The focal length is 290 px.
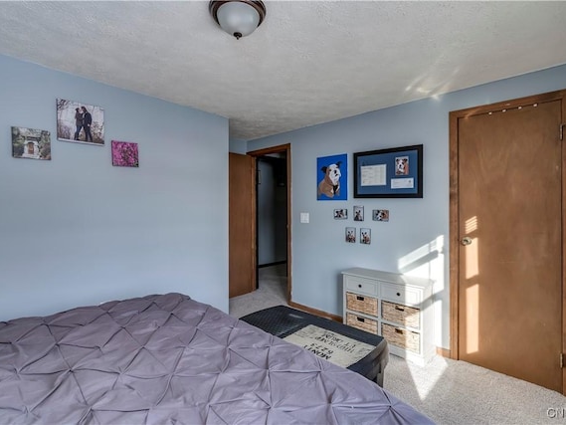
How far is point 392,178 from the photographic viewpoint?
117 inches

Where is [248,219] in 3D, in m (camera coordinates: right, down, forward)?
(-0.55, 0.11, 4.46)

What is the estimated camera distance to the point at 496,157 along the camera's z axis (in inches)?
94.9

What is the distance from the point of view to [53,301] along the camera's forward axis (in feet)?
6.55

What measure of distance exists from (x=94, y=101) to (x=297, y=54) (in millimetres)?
1643

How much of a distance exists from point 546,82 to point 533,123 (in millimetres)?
294

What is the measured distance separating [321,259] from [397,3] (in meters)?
2.70

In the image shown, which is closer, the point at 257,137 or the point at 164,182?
the point at 164,182

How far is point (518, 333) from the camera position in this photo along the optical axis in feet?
7.67

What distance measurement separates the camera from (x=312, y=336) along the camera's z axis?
1915mm

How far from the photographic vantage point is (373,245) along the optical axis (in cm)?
314

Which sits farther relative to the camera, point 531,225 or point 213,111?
point 213,111

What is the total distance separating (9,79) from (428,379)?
3732mm

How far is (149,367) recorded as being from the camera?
1.13m

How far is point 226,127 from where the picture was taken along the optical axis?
321 centimetres

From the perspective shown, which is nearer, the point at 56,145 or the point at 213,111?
the point at 56,145

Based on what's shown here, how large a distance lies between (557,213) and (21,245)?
3.76 meters

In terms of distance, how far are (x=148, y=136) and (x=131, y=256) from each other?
3.55 feet

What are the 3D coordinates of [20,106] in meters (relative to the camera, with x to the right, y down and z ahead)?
(-1.79, -0.72, 1.87)

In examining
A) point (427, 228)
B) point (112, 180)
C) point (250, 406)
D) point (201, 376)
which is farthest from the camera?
point (427, 228)

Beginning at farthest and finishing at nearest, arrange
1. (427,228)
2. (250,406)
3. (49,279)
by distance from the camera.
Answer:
1. (427,228)
2. (49,279)
3. (250,406)

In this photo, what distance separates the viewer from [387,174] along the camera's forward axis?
3.00 meters

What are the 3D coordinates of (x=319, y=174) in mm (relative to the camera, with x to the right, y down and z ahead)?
(450, -471, 3601)
